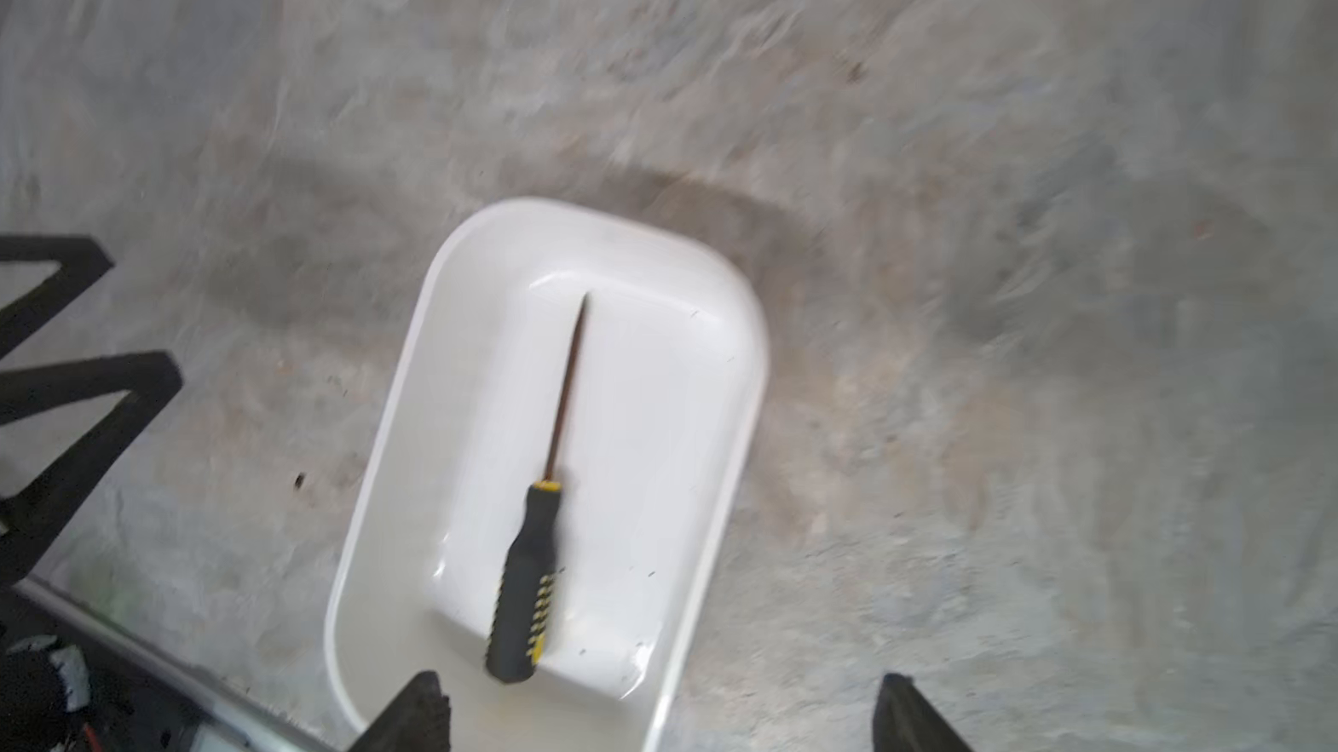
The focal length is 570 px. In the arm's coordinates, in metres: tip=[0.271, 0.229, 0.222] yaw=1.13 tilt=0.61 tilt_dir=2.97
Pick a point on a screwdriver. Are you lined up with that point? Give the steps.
Screwdriver: at (528, 584)
Going straight down, the gripper lands at: (758, 508)
Offset right in the image ~ -0.117 m
Offset up in the image ~ -0.036 m
Image right, in the arm's axes = (cos(yaw), sin(yaw)) = (cos(1.13), sin(1.13)) = (0.427, 0.904)
Image up, in the arm's axes = (-sin(yaw), cos(yaw)) = (-0.904, 0.427)
Move = offset right * image right + offset up * image up = -0.117 * (0.427, 0.904) + (-0.036) * (-0.904, 0.427) = (-0.017, -0.121) m
New position = tip + move = (0.271, 0.229) + (-0.017, -0.121) = (0.254, 0.108) m
Distance to move = sqrt((-0.017)**2 + (-0.121)**2) = 0.122 m
Lined up (within 0.02 m)? 0.122 >= 0.02, so no
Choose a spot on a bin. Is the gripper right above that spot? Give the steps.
Bin: at (677, 380)
Going straight down, the gripper lands at: (758, 508)
Offset right in the image ~ -0.043 m
Offset up in the image ~ 0.063 m
Image right, in the arm's axes = (cos(yaw), sin(yaw)) = (cos(1.13), sin(1.13)) = (0.427, 0.904)
Image up, in the arm's axes = (-sin(yaw), cos(yaw)) = (-0.904, 0.427)
Move = offset right * image right + offset up * image up = -0.043 * (0.427, 0.904) + 0.063 * (-0.904, 0.427) = (-0.075, -0.012) m
New position = tip + move = (0.271, 0.229) + (-0.075, -0.012) = (0.196, 0.217) m
Distance to move = sqrt((-0.075)**2 + (-0.012)**2) = 0.076 m
Lined up (within 0.02 m)? 0.076 >= 0.02, so no
